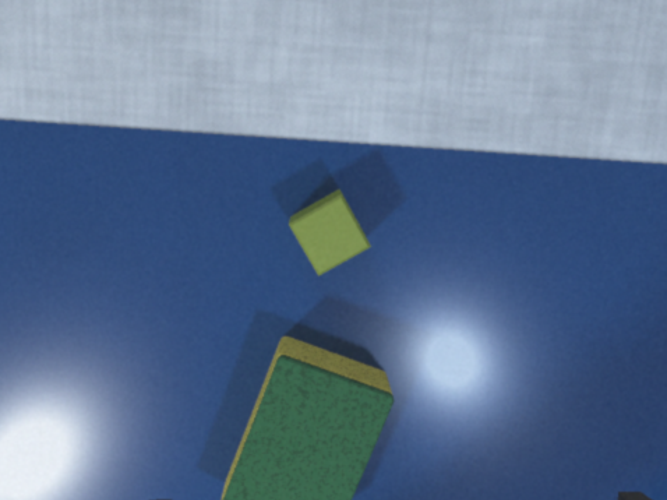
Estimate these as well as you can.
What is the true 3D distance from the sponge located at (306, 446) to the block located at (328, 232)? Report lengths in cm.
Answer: Roughly 11.7 centimetres.
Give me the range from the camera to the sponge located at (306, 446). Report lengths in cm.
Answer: Approximately 34.1 centimetres.
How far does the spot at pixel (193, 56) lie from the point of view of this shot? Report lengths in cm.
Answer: 33.9 centimetres, roughly.
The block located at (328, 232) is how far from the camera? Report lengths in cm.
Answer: Depth: 32.6 centimetres.
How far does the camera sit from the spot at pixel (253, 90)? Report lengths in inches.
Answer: It's about 13.5 inches away.
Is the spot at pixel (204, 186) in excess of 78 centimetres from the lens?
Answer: Nope
